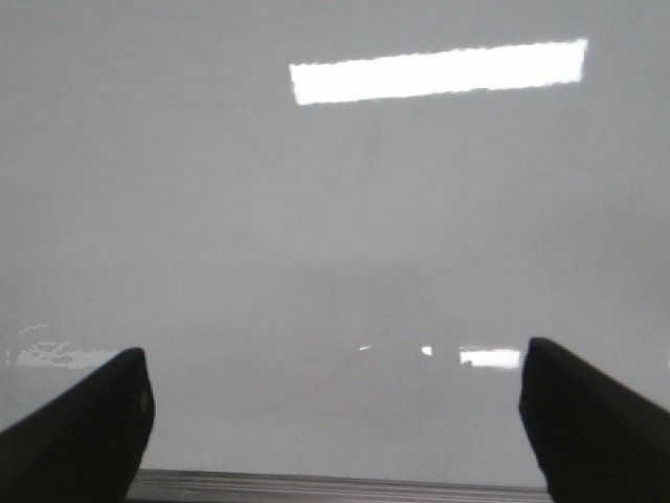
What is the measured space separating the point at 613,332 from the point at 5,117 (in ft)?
1.445

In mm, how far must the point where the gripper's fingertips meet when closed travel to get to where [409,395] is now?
218

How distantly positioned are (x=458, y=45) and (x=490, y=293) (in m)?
0.162

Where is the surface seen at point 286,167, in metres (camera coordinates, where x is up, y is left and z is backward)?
(0.050, 0.036, -0.346)

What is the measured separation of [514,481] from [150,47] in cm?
37.3

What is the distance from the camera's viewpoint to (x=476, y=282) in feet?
1.057

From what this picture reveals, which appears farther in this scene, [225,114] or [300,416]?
[225,114]

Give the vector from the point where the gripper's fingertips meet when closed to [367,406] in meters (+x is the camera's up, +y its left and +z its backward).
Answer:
(-0.072, -0.017, -0.205)

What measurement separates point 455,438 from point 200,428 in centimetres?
16.2

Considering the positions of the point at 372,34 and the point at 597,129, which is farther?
the point at 372,34

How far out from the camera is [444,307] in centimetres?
32.3

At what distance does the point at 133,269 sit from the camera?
0.352 metres

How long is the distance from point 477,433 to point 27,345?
1.000ft

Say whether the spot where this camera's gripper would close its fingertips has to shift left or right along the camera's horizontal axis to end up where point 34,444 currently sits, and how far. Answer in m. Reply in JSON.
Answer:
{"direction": "left", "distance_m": 0.045}

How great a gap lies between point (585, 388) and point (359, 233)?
0.806 feet

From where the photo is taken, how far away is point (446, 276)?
325mm

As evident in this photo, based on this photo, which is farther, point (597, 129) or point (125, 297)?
point (125, 297)

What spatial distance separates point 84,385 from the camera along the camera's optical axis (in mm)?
94

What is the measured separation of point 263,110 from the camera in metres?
0.351

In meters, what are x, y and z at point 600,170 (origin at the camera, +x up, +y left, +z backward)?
(0.043, -0.162, -0.320)

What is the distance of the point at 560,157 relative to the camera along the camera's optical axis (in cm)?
32.3

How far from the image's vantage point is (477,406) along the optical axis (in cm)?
31.5

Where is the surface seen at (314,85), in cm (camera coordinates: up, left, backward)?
(10.5, 1.7, -34.7)

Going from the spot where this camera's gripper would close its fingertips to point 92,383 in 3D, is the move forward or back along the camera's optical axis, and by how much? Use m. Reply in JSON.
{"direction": "back", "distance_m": 0.023}

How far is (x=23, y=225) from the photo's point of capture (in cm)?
36.8
